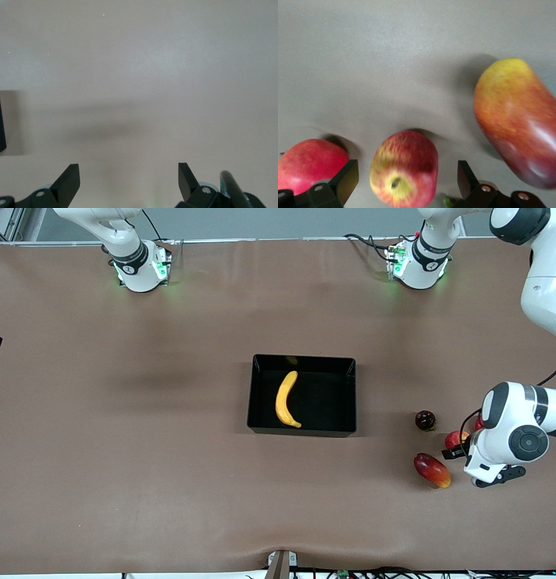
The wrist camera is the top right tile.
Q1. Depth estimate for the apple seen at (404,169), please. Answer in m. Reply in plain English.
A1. Measured from the camera, the apple seen at (404,169) is 0.145 meters away.

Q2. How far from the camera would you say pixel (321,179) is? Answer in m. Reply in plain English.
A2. The distance between the lens and pixel (321,179) is 0.179 meters.

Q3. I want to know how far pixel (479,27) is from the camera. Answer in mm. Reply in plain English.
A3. Pixel (479,27) appears at a camera distance of 163 millimeters.

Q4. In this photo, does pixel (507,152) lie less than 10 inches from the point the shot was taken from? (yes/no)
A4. yes

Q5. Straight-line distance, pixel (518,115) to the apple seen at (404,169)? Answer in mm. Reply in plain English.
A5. The actual distance between pixel (518,115) and the apple seen at (404,169) is close to 101 millimeters.

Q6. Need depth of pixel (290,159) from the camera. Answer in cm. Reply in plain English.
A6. Measured from the camera, pixel (290,159) is 18.1 centimeters away.

